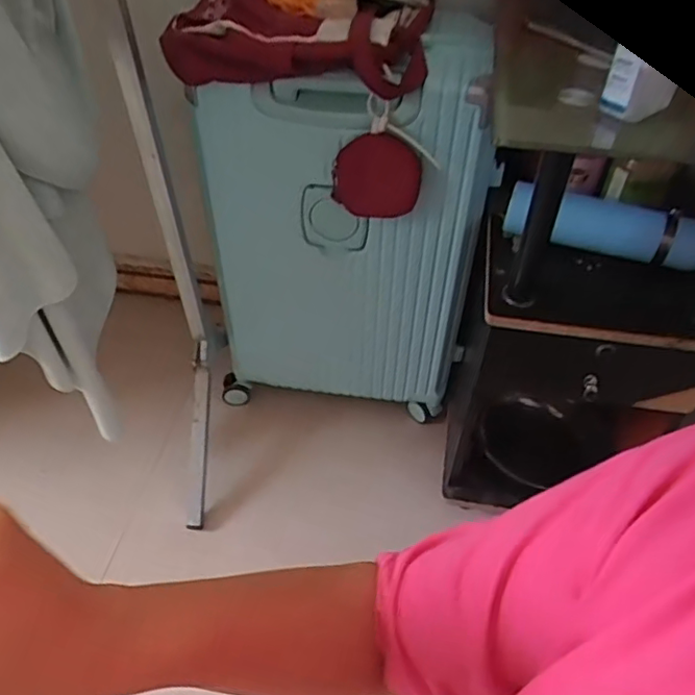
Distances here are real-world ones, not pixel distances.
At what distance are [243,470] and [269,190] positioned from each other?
50.5 cm

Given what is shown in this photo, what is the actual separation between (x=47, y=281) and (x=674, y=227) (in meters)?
0.792

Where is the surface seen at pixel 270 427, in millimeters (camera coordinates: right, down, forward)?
(-147, 153, 1183)

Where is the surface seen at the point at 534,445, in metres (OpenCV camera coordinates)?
(0.334, 0.176, 1.131)

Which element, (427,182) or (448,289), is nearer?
(427,182)

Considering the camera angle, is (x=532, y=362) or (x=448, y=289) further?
(x=448, y=289)

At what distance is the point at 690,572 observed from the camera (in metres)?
0.227

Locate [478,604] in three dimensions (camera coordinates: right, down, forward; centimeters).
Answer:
(6.7, 13.1, 31.6)

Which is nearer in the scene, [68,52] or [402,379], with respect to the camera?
[68,52]

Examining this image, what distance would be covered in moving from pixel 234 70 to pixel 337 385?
61.0cm

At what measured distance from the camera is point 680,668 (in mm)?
219

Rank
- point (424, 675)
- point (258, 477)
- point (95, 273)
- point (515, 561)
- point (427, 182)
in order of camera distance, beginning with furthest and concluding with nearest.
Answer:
point (258, 477)
point (95, 273)
point (427, 182)
point (424, 675)
point (515, 561)

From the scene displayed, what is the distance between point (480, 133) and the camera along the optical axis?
2.700 ft

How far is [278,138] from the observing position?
84.4 cm

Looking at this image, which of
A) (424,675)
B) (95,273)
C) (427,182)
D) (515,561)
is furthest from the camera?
(95,273)

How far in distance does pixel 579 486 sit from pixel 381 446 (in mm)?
879

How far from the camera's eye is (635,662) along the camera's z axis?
23.0 cm

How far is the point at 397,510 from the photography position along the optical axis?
111.9 cm

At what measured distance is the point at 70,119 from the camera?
0.830 meters

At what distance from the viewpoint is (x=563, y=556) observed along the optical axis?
0.281 metres

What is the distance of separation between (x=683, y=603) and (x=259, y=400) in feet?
3.452

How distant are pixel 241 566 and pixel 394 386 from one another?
43.1 cm

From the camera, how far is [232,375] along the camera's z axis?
126.0 centimetres
